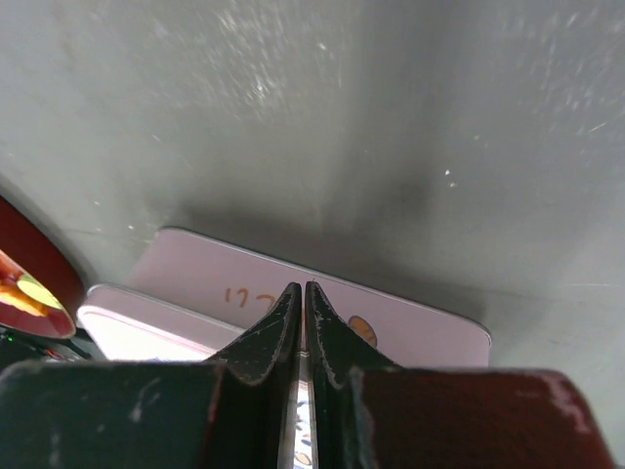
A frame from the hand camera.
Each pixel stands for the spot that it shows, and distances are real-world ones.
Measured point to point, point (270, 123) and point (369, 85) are 4 cm apart.
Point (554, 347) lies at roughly 17 cm from the camera.
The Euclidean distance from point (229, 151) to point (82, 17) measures 6 cm.
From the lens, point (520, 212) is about 12 cm away.
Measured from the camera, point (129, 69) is 13 cm away.
